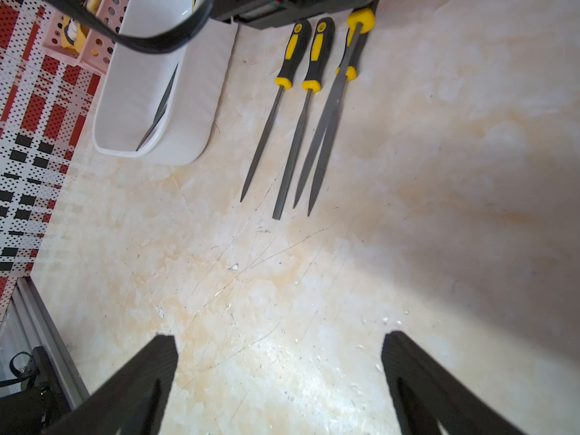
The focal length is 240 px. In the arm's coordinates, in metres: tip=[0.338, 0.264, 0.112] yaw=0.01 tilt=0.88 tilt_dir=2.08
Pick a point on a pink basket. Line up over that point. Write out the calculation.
Pink basket: pixel (93, 59)
Going straight down, the gripper lands at: (346, 324)
Offset right in the picture ≈ -0.306 m
Offset up in the picture ≈ 0.307 m
Picture right, in the arm's axes = (cos(yaw), sin(yaw)) = (cos(0.01), sin(0.01)) = (1.000, 0.010)
Picture up, in the arm's axes = (-sin(yaw), cos(yaw)) = (-0.010, 1.000)
Move = offset right · picture right + offset up · picture up = -0.306 · (1.000, 0.010) + 0.307 · (-0.010, 1.000) = (-0.309, 0.304) m
Goal = tip + move = (0.338, 0.264) + (-0.309, 0.304) = (0.029, 0.568) m
Length of the move = √((-0.309)² + 0.304²) = 0.433 m
Lined up already (within 0.02 m)? 0.433 ≥ 0.02, so no
